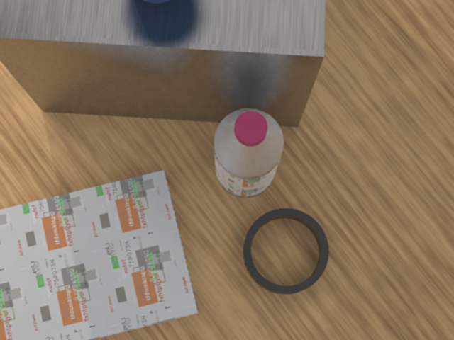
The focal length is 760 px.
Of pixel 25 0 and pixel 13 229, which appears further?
pixel 13 229

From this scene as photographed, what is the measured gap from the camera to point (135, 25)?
653mm

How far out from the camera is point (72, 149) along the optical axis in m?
0.869

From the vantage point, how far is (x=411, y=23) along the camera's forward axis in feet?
2.957

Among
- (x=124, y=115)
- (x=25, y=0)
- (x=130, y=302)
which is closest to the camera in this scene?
(x=25, y=0)

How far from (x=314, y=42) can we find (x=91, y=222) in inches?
13.20

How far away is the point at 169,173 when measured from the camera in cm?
86.4

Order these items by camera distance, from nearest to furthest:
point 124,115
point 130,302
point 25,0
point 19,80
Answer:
1. point 25,0
2. point 19,80
3. point 130,302
4. point 124,115

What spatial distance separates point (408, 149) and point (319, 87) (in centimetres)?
12.4

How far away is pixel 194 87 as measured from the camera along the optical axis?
0.753 meters

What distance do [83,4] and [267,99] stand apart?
216mm

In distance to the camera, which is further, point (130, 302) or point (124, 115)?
point (124, 115)

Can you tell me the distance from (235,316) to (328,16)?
36.5 centimetres

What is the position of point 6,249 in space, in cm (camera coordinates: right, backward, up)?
(-24.0, -83.1, -8.7)

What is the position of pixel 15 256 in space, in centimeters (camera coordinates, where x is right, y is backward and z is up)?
(-23.0, -82.9, -9.4)

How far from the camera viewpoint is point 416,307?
83.5 cm

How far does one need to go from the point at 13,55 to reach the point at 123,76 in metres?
0.103

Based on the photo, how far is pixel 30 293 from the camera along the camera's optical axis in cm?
82.1

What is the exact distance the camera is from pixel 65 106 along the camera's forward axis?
849 mm

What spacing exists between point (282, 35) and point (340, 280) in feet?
1.026

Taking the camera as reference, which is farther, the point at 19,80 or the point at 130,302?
the point at 130,302

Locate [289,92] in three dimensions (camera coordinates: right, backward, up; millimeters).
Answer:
(62, -750, 76)

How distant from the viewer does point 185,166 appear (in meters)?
0.865
